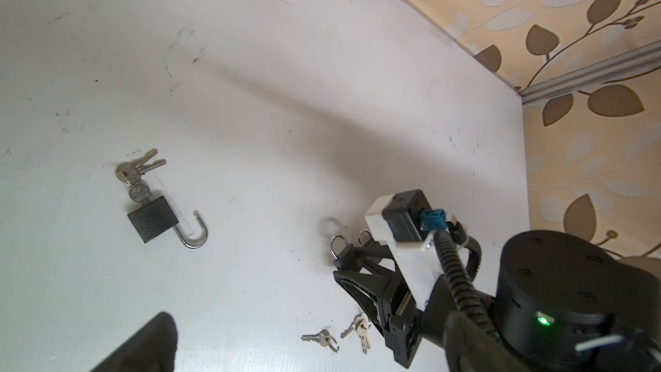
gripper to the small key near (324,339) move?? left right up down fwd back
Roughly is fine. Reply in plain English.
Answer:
Shift 2 cm to the right, 23 cm down and 15 cm forward.
